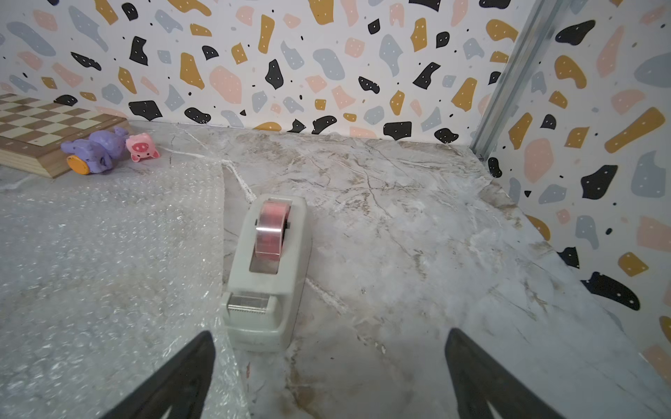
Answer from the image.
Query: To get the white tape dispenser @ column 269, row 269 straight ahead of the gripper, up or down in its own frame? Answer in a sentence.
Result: For pointing at the white tape dispenser @ column 269, row 269, the required vertical shift in the end effector's frame is down.
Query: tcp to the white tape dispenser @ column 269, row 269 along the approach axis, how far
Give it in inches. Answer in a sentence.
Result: The fingertips would draw level with the white tape dispenser @ column 269, row 269 after a forward move of 3.2 inches.
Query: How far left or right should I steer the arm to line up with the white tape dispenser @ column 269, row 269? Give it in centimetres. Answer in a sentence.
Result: The sideways correction needed to align the end effector with the white tape dispenser @ column 269, row 269 is 5.0 centimetres to the left.
